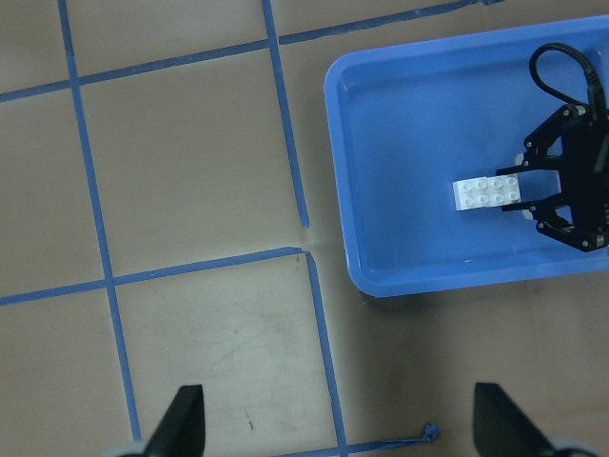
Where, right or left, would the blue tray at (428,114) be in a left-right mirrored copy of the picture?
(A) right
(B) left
B
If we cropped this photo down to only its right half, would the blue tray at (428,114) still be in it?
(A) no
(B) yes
B
